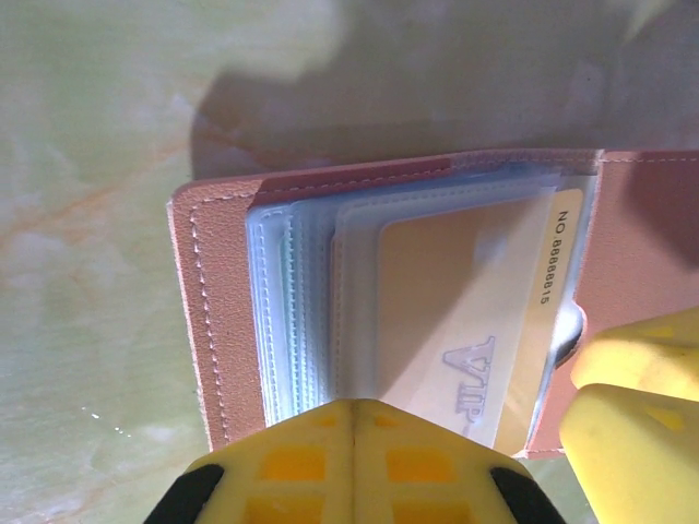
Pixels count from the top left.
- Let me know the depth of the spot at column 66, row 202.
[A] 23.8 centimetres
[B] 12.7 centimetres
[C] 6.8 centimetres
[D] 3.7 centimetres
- C
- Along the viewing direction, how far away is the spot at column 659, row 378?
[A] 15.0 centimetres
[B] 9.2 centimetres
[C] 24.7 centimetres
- B
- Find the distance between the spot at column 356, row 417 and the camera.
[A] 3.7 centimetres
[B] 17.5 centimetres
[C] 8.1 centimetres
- C
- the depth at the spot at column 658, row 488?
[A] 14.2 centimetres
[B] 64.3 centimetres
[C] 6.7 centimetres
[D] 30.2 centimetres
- C
